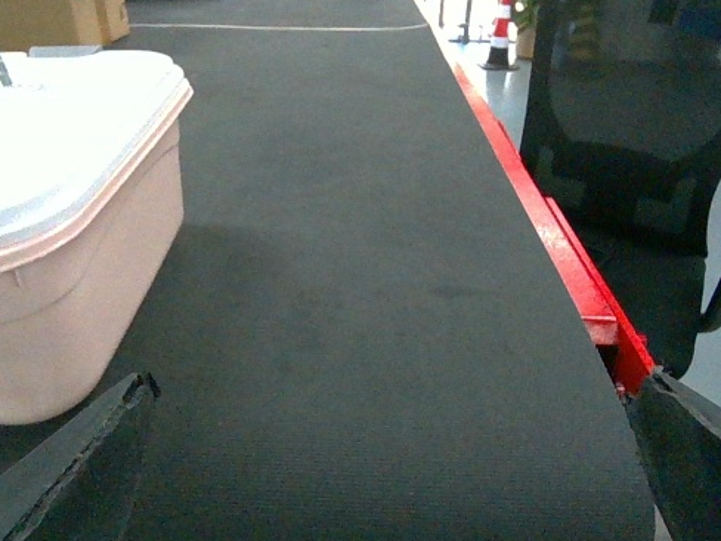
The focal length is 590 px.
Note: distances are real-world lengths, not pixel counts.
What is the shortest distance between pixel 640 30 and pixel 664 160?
0.273 m

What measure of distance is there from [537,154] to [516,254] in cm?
93.4

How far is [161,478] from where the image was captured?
0.357 m

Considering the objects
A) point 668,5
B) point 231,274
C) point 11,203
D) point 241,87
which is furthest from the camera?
point 668,5

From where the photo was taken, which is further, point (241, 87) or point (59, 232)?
point (241, 87)

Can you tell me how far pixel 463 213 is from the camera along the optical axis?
2.095ft

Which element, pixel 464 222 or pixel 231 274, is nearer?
pixel 231 274

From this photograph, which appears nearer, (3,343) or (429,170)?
(3,343)

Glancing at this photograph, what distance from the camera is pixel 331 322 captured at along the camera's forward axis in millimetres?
472

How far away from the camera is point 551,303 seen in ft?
1.649

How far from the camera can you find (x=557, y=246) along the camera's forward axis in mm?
586

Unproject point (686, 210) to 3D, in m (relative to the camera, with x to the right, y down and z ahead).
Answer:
(0.687, -0.127, 1.271)

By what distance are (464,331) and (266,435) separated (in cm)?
17.6

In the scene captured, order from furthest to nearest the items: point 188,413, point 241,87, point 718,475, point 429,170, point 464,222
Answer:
point 241,87, point 429,170, point 464,222, point 188,413, point 718,475

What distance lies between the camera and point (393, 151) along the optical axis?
78.7 centimetres

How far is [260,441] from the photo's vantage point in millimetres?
377

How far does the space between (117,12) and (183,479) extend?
1.277m

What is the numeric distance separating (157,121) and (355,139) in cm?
42.6

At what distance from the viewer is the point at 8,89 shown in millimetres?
431

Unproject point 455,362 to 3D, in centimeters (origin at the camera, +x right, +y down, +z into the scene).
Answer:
(6.9, 6.7, 43.8)

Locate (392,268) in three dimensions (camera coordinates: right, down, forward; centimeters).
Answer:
(2.8, -0.2, 54.4)

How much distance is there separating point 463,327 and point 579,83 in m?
1.044

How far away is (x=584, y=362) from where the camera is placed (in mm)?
443
